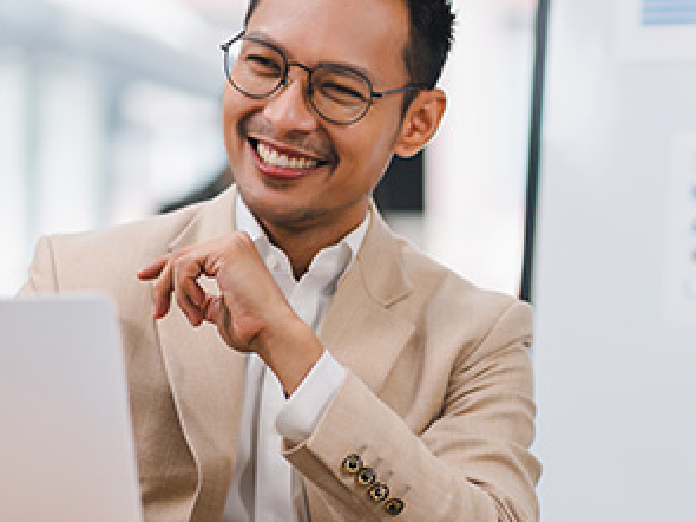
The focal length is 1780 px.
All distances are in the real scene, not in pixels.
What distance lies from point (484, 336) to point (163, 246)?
1.28ft

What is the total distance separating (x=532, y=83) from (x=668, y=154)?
0.85 ft

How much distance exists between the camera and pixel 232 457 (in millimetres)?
1939

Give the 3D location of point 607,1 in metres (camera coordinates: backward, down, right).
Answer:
(-2.84, -0.42, 0.42)

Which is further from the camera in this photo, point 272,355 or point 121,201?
point 121,201

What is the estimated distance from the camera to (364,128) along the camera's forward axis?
2.04 m

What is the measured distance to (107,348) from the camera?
52.6 inches

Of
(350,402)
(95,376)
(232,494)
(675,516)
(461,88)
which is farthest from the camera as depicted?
(461,88)

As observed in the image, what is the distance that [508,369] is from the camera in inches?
82.2

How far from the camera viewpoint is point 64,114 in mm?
4418

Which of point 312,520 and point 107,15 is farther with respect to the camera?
point 107,15

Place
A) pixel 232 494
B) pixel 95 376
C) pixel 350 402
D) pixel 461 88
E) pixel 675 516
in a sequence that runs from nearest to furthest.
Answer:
pixel 95 376 < pixel 350 402 < pixel 232 494 < pixel 675 516 < pixel 461 88

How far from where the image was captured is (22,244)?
14.1ft

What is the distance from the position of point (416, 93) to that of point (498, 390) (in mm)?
374

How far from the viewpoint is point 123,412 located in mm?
1346

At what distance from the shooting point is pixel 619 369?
8.96ft

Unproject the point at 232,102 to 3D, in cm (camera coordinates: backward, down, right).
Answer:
(-203, -18, -13)

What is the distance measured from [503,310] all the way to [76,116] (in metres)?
2.49

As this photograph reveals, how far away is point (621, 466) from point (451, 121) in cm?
117

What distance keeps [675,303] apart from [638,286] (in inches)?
2.6

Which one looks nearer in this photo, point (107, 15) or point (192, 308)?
point (192, 308)

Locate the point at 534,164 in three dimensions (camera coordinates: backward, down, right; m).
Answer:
(-2.84, -0.16, 0.30)

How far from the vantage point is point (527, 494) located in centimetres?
197
